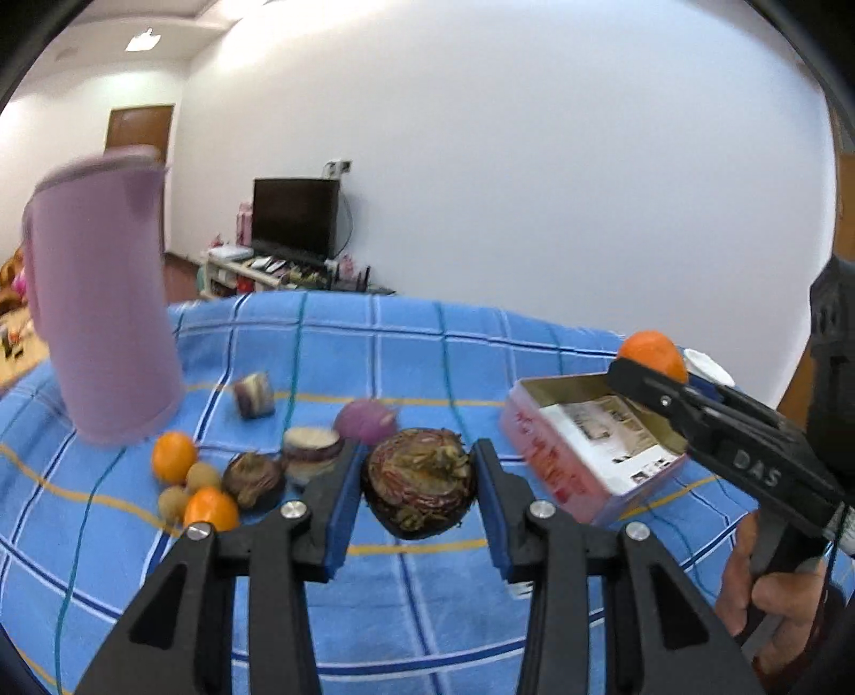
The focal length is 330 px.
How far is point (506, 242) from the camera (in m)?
1.293
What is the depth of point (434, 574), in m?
0.168
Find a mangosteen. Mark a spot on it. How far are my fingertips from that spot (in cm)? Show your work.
Where the fingertips would meet: pixel (417, 451), depth ≈ 13.1 cm
Mangosteen: pixel (419, 484), depth ≈ 9.7 cm
Ahead = object depth − fingertip depth = 9.7 − 13.1 = -3.4 cm
Right of the fingertips ≈ 0.0 cm
Down from the fingertips ≈ 0.2 cm
Straight-line distance = √(ahead² + right² + down²) = √((-3.4)² + 0.0² + 0.2²) = 3.4 cm
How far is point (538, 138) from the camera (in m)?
1.043
